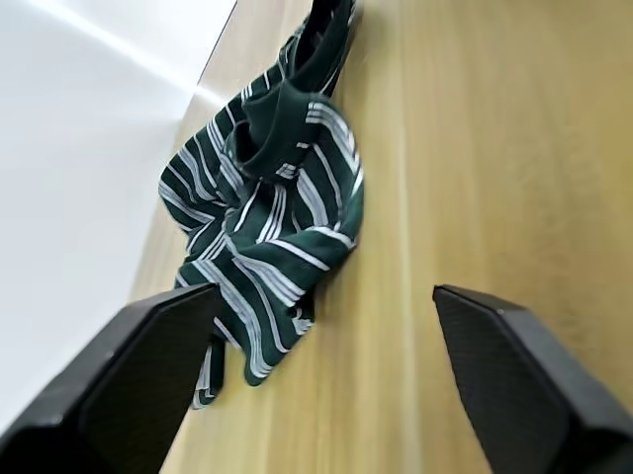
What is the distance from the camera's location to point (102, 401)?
0.051 m

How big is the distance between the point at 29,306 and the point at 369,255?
708 millimetres

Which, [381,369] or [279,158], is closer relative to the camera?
[381,369]

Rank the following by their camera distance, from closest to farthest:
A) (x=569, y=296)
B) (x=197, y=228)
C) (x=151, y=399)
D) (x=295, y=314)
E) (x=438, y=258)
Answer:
1. (x=151, y=399)
2. (x=569, y=296)
3. (x=438, y=258)
4. (x=295, y=314)
5. (x=197, y=228)

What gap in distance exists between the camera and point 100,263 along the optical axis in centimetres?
65.5

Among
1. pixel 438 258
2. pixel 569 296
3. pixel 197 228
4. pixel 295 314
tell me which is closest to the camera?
pixel 569 296

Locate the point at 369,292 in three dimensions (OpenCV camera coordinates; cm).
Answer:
(2.7, 2.0, 16.5)

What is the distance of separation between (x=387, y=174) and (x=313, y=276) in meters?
0.076

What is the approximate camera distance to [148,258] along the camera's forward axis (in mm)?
644

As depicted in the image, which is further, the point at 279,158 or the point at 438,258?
the point at 279,158

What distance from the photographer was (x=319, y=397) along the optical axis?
171 mm

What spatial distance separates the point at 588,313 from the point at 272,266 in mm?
147

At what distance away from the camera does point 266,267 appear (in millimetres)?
186

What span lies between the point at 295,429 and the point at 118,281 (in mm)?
654

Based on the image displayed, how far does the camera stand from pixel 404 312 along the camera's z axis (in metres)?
0.146

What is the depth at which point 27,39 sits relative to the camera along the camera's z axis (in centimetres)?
64.6

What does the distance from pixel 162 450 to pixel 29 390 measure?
0.713 meters

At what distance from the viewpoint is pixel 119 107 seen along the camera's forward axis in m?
0.749

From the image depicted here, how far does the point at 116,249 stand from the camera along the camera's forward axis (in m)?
0.680

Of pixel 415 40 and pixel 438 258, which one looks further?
pixel 415 40

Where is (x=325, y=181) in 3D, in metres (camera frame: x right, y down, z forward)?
(0.003, -0.054, 0.215)

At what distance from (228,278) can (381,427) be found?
0.140 m

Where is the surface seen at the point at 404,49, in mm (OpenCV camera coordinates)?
(56, -140, 203)
